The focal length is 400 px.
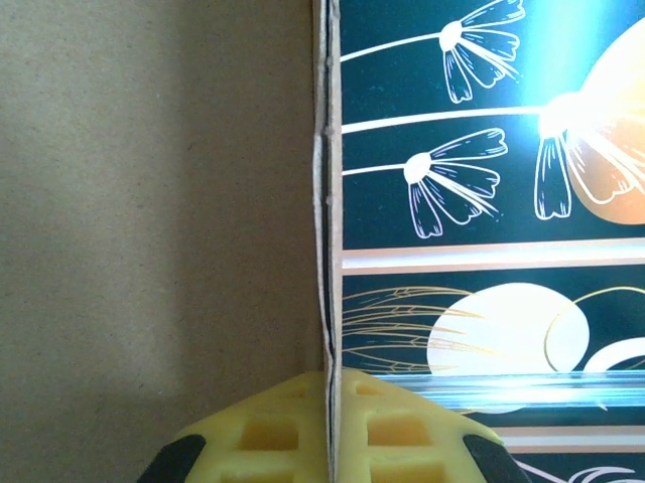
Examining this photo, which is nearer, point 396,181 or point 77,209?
point 77,209

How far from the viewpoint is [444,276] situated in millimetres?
578

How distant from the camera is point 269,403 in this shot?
0.246ft

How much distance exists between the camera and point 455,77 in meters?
0.445

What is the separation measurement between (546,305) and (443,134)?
12.50 inches

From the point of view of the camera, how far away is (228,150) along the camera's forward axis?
9.8 cm

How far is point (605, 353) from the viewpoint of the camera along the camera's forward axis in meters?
0.636

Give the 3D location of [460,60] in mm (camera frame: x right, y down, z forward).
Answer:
(152, -204, 436)

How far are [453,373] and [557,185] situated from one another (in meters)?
0.352

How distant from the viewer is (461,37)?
42.5cm

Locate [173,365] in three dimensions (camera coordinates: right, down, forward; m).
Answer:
(-0.039, 0.031, 0.104)

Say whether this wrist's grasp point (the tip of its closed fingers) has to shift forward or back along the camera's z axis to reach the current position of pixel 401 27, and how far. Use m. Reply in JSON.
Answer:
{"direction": "forward", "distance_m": 0.329}

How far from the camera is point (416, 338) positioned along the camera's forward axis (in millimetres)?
641

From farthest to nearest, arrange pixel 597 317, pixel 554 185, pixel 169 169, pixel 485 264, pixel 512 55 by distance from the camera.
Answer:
pixel 597 317 → pixel 485 264 → pixel 554 185 → pixel 512 55 → pixel 169 169

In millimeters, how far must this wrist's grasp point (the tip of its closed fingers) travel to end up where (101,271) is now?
67

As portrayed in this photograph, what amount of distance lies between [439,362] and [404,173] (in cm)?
34.4

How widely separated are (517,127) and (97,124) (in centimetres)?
48.0

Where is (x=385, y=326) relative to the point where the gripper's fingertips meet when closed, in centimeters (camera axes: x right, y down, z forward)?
(9.8, 9.4, 53.7)

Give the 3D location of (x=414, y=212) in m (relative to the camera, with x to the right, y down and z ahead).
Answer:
(0.123, -0.044, 0.530)

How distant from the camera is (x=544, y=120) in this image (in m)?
0.463

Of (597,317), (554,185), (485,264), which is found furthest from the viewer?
(597,317)

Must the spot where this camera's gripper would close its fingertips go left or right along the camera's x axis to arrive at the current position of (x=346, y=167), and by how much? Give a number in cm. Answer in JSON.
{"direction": "right", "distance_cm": 2.8}

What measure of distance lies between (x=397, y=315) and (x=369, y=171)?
240 mm

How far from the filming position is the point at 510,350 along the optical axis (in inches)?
25.35

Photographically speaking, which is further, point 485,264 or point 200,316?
point 485,264

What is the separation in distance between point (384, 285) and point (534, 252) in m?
0.213

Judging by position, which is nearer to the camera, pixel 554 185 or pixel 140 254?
pixel 140 254
